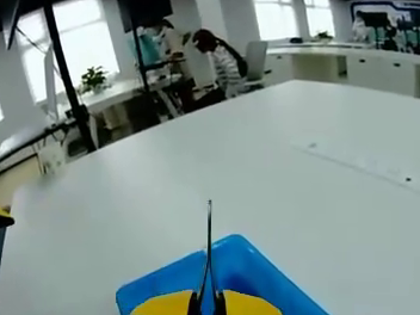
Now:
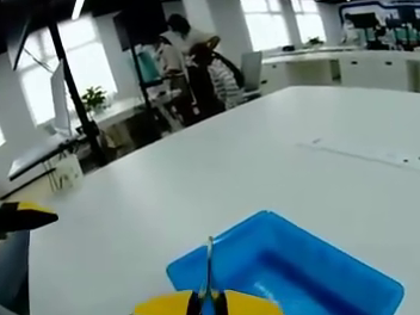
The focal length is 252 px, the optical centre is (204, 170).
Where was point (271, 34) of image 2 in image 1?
[280, 24]
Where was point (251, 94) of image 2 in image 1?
[253, 84]
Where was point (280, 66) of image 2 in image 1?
[286, 57]
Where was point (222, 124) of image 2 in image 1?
[217, 116]
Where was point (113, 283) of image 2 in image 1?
[80, 290]
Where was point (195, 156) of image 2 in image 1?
[183, 151]
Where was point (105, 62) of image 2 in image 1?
[109, 42]
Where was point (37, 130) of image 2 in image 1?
[36, 108]
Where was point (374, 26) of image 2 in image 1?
[384, 26]
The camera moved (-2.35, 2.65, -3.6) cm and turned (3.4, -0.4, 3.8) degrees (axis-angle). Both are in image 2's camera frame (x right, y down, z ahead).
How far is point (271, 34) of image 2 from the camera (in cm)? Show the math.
Match in image 1: (280, 24)
Lens distortion: too large to triangulate
Depth by eye: about 491.4 cm
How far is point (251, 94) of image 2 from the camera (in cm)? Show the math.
Match in image 1: (253, 84)
Lens distortion: too large to triangulate
Depth by eye: about 205.4 cm
